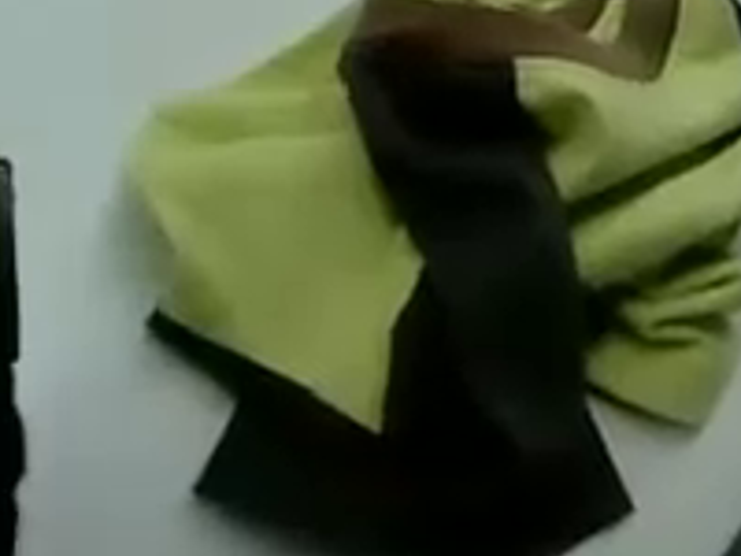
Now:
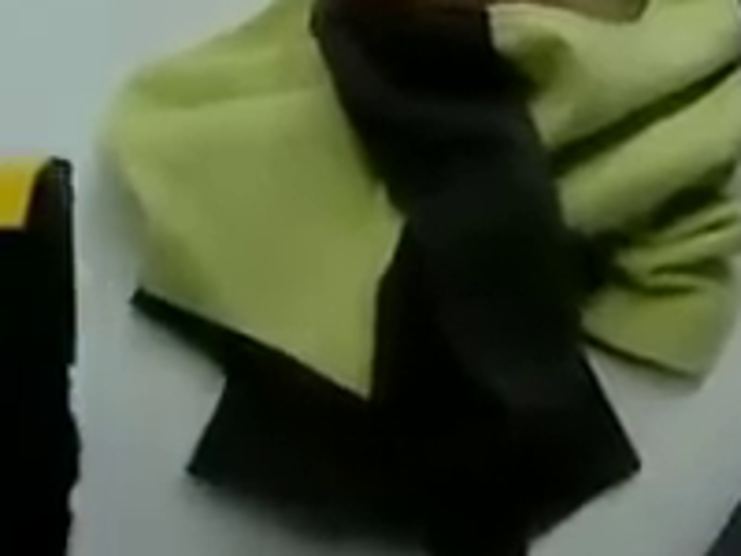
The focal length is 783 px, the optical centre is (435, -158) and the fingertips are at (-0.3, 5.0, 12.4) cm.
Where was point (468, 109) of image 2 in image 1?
[489, 158]
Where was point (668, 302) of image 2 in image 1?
[669, 354]
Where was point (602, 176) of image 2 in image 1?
[613, 229]
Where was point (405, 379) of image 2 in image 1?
[417, 416]
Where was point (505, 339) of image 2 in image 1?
[517, 381]
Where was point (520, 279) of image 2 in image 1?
[533, 325]
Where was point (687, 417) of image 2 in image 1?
[681, 465]
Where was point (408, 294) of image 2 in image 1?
[425, 334]
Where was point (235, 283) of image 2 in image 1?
[251, 314]
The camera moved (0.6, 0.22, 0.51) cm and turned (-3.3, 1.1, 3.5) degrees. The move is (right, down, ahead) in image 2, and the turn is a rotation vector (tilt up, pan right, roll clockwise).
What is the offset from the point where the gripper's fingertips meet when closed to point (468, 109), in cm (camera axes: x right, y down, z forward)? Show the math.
In image 1: (489, 158)
Lens distortion: too large to triangulate
Depth by eye ≈ 17.5 cm
Right of the camera ≈ 0.8 cm
Down from the camera ≈ 6.2 cm
Offset = (right, down, depth) − fingertips = (0.8, 6.2, 17.5) − (-0.3, 5.0, 12.4) = (1.1, 1.2, 5.1) cm
Would closing now pinch that exact spot? no
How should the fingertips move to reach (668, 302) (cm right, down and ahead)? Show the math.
In image 1: (669, 354)
Lens distortion: too large to triangulate
Depth by eye ≈ 18.0 cm
Right of the camera ≈ 6.4 cm
Down from the camera ≈ 12.6 cm
Offset = (right, down, depth) − fingertips = (6.4, 12.6, 18.0) − (-0.3, 5.0, 12.4) = (6.7, 7.6, 5.6) cm
Would closing now pinch that exact spot? no
